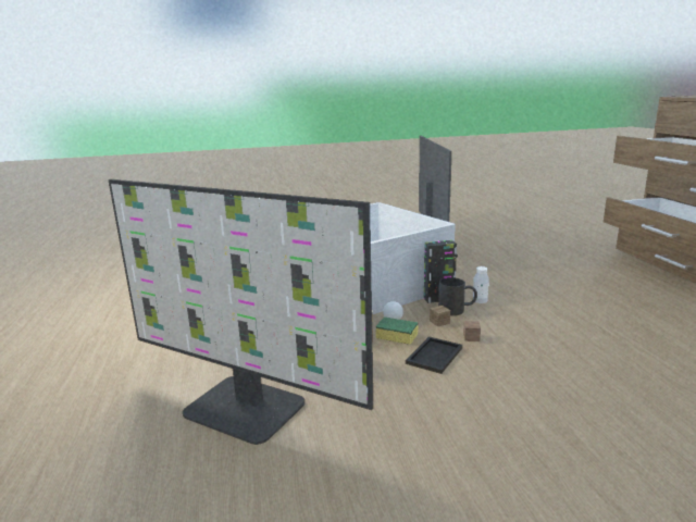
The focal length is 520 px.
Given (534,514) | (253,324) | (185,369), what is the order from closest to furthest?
1. (534,514)
2. (253,324)
3. (185,369)

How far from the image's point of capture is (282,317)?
957 mm

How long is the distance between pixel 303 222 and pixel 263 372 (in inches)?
13.49

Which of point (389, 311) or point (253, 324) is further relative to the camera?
point (389, 311)

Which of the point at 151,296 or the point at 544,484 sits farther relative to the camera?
the point at 151,296

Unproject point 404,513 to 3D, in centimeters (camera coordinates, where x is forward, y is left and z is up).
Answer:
(81.9, -8.9, -40.2)

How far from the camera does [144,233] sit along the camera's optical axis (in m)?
1.076

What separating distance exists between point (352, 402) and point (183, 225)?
18.61 inches

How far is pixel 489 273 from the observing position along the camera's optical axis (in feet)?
5.928

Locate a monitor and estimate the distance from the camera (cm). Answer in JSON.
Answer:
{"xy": [251, 295], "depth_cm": 97.8}

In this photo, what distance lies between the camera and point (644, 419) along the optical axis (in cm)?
102.2

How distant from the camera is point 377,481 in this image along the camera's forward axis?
0.887m

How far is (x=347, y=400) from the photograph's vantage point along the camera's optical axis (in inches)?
37.06

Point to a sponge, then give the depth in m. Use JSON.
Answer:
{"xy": [396, 330], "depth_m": 1.343}

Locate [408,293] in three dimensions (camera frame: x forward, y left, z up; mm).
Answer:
(1577, -185, -98)

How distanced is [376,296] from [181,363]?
0.570 meters

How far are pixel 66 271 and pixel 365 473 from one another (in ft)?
5.158

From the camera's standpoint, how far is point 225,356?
106.9 centimetres

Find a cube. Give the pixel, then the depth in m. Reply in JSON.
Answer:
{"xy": [471, 331], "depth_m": 1.337}

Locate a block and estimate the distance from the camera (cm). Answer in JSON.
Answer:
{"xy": [439, 315], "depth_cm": 142.2}

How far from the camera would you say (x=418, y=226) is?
174.6 cm
